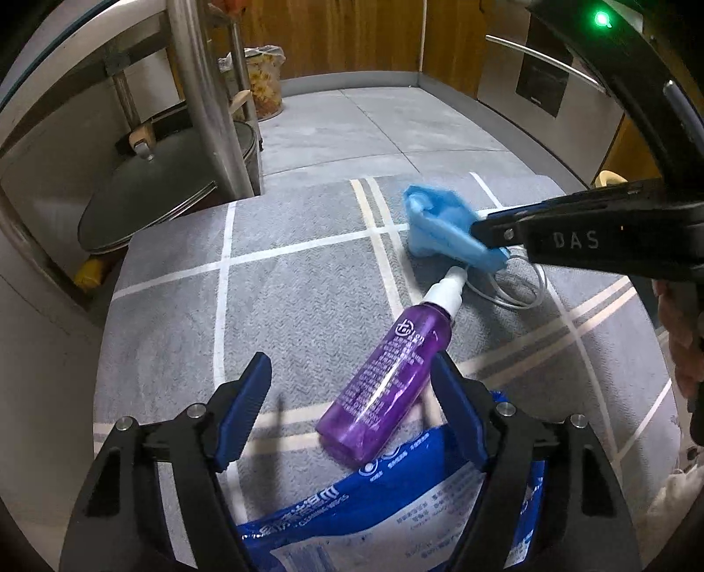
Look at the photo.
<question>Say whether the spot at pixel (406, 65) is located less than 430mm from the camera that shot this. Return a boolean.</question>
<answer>False</answer>
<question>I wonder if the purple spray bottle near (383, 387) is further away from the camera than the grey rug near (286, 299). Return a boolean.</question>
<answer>False</answer>
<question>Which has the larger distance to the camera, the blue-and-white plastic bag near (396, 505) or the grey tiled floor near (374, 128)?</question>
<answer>The more distant is the grey tiled floor.</answer>
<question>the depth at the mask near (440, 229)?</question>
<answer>Its depth is about 144mm.</answer>
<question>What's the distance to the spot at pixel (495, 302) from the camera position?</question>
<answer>171mm from the camera.</answer>
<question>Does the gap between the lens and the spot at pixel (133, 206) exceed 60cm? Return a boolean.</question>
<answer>False</answer>
